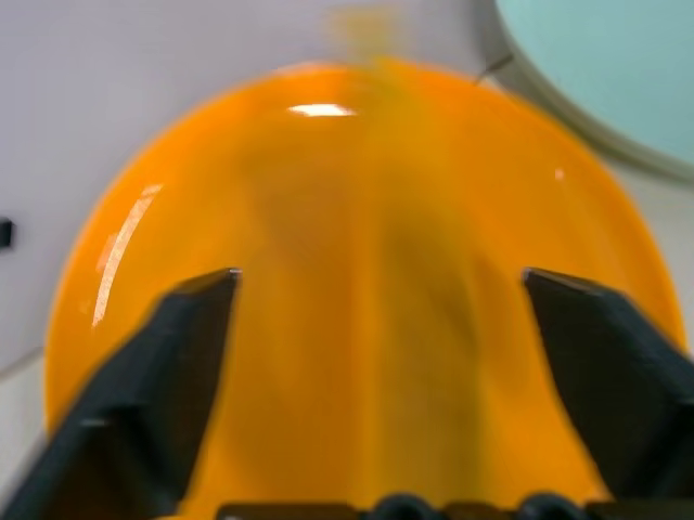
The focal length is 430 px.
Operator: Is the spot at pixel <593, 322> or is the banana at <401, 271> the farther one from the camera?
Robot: the banana at <401, 271>
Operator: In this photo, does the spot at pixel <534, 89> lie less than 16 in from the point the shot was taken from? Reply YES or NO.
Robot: YES
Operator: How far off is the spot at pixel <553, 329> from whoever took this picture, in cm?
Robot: 9.3 cm
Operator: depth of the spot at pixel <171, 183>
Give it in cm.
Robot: 16.6 cm
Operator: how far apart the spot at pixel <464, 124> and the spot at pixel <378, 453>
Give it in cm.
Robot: 12.3 cm
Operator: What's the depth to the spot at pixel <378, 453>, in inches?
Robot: 5.2 in
